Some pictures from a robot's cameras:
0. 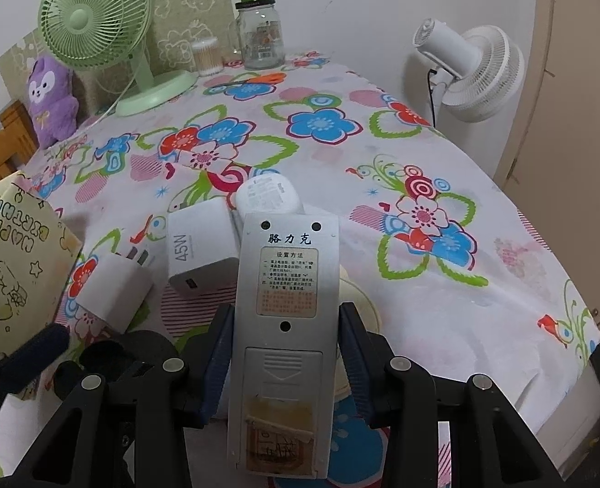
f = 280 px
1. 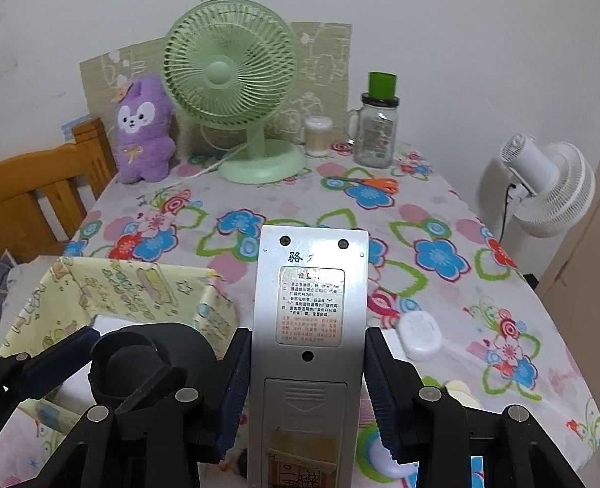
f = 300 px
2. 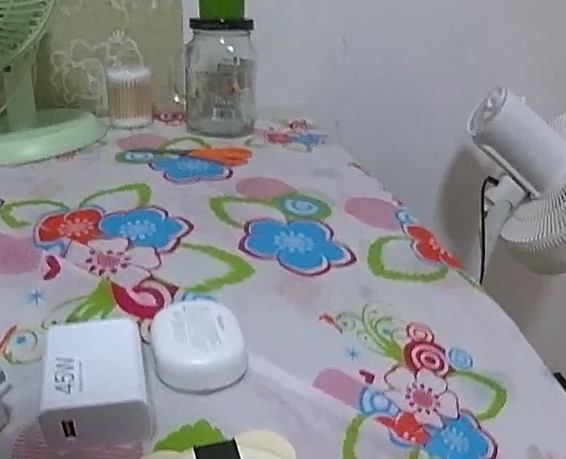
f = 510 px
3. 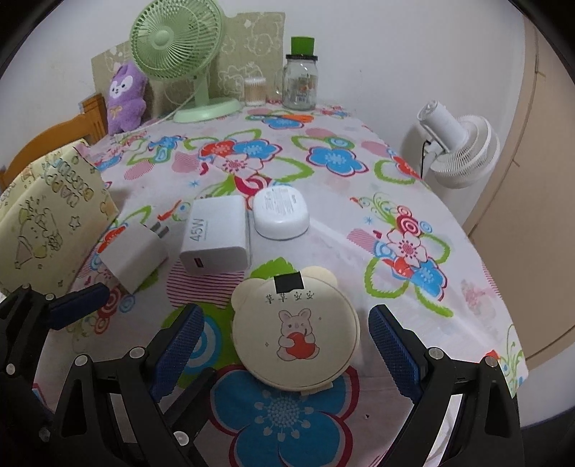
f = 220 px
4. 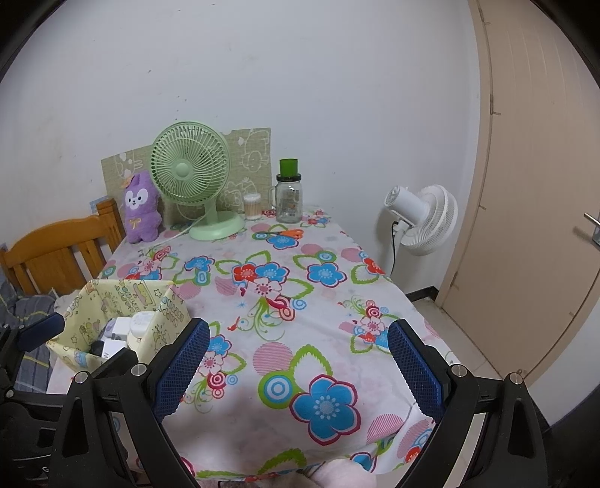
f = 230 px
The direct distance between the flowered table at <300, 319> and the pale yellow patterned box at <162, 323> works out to 21.4 centimeters.
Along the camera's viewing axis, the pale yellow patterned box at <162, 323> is 24.3 centimeters out.
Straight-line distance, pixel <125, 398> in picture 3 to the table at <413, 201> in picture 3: 28.0 centimeters.
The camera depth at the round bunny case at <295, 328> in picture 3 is 11.8 centimeters.
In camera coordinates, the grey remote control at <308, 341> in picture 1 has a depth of 11.0 centimeters.
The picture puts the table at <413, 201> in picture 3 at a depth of 21.8 centimeters.
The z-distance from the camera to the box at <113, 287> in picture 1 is 25.5 centimeters.
